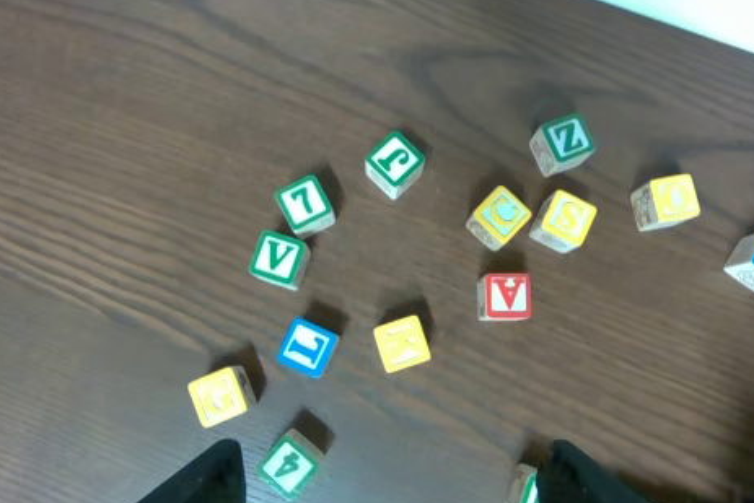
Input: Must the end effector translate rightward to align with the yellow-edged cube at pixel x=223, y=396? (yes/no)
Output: no
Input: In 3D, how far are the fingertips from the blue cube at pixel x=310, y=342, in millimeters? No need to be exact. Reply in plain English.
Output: The blue cube at pixel x=310, y=342 is 249 millimeters away.
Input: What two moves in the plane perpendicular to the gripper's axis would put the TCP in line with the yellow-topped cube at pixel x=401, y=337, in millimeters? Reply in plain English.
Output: It's 9 millimeters right and 109 millimeters down in the gripper's frame.
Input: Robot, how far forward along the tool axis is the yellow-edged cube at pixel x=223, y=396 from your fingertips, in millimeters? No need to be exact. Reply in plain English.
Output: About 196 millimeters, forward only.
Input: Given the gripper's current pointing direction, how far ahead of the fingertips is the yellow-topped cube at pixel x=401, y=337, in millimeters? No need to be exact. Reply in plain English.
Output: That'd be 219 millimeters.
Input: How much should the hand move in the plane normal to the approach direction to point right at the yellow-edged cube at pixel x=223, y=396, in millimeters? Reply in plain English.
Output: To line the gripper up with the yellow-edged cube at pixel x=223, y=396 in its own frame, it should move 103 millimeters left and 138 millimeters down.
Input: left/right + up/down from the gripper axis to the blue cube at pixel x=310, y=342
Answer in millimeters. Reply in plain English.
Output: The in-plane displacement from the gripper axis to the blue cube at pixel x=310, y=342 amounts to 49 millimeters left and 111 millimeters down.
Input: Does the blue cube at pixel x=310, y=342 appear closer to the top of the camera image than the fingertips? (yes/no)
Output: Yes.
